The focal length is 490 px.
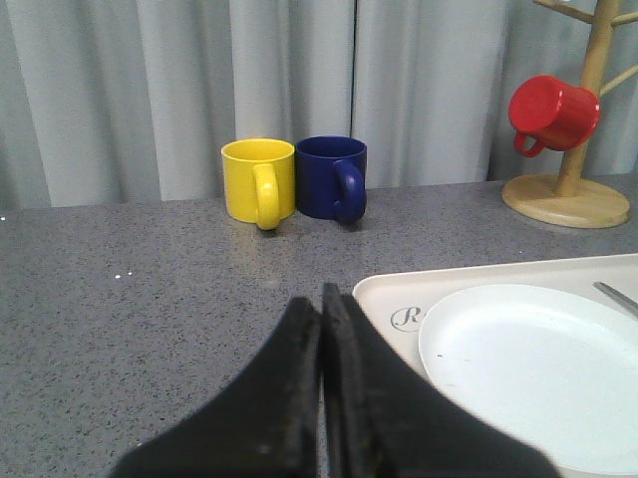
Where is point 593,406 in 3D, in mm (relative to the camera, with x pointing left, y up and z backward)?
(-185, -129, -333)

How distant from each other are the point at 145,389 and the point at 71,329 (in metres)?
0.108

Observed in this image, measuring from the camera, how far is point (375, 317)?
42.3 cm

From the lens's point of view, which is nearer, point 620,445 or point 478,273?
point 620,445

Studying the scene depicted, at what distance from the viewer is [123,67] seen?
0.613 metres

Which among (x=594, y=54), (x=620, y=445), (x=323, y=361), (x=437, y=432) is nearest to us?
(x=437, y=432)

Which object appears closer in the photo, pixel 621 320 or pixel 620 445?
pixel 620 445

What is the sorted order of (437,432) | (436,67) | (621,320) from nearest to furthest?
(437,432) < (621,320) < (436,67)

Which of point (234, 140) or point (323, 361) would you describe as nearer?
point (323, 361)

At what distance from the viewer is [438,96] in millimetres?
651

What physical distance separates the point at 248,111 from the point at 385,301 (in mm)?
311

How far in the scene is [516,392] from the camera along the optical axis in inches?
13.58

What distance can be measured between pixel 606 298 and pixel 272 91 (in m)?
0.431

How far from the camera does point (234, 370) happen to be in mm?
365

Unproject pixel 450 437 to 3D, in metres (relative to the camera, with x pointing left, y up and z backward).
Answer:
(-0.017, -0.028, -0.063)

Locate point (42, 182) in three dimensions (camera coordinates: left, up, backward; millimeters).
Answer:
(363, 45, -644)

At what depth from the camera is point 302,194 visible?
23.77 inches

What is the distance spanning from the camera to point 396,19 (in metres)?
0.598

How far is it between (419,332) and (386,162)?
35.0cm

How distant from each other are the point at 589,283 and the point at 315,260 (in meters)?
0.265

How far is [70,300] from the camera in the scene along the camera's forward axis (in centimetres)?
45.0

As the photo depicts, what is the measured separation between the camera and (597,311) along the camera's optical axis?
1.318ft

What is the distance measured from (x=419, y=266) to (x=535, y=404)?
18.8cm
